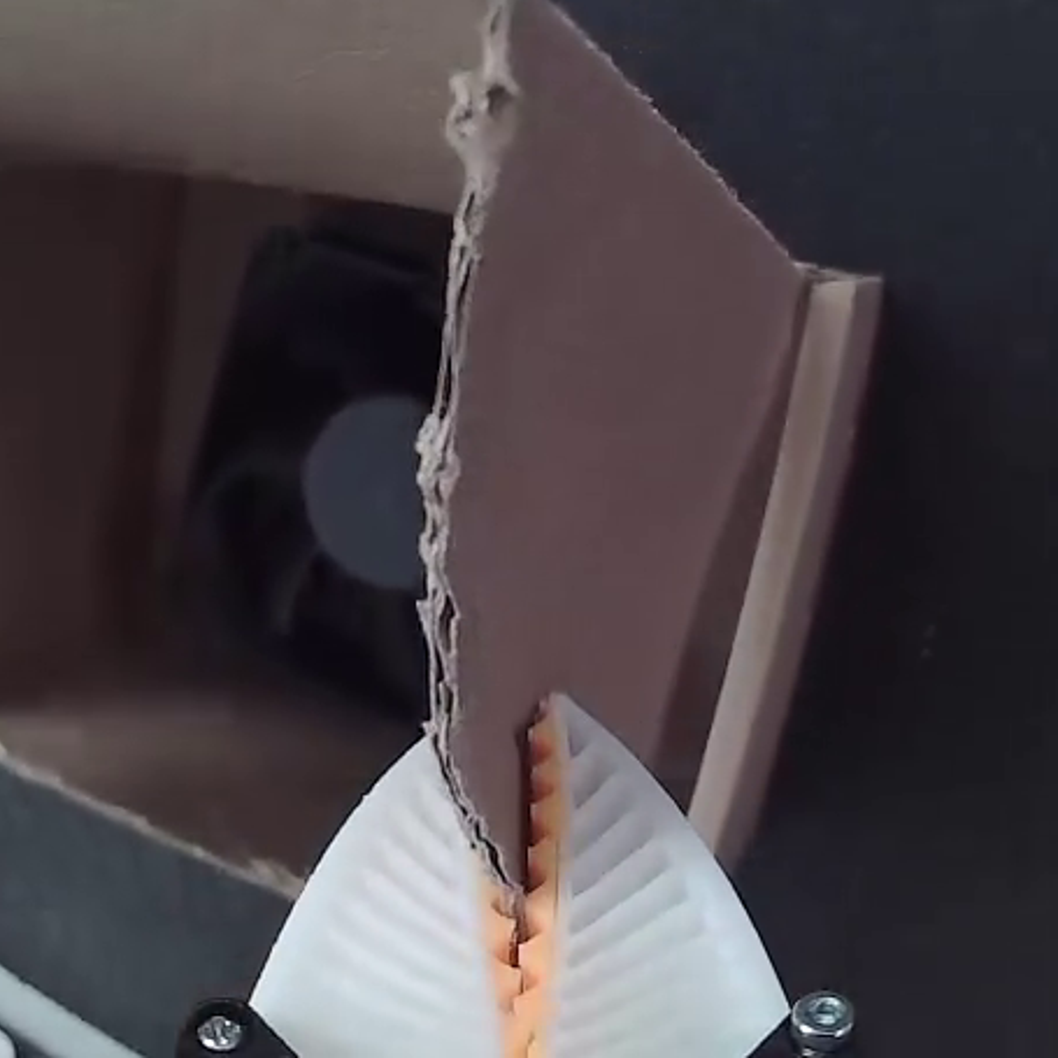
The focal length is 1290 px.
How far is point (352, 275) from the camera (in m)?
0.270
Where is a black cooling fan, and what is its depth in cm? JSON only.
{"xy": [308, 517], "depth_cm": 28.1}
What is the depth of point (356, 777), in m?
0.264
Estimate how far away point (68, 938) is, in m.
0.375
